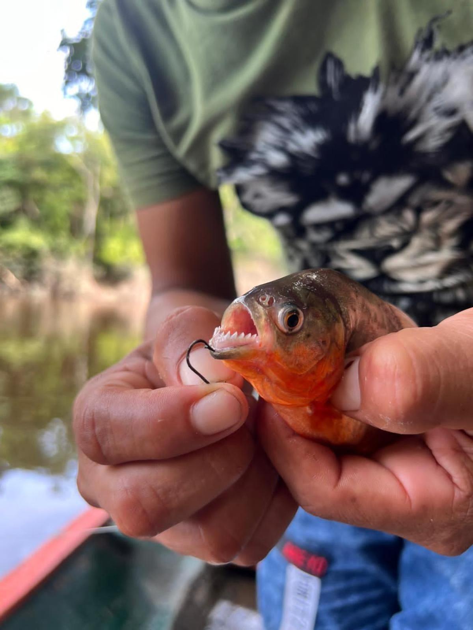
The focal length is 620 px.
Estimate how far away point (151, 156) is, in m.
0.331
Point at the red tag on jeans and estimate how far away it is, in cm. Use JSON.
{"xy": [304, 559], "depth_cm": 29.9}
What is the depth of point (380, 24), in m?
0.239
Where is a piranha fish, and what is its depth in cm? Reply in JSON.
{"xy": [306, 348], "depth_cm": 17.0}
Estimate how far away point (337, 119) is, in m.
0.262
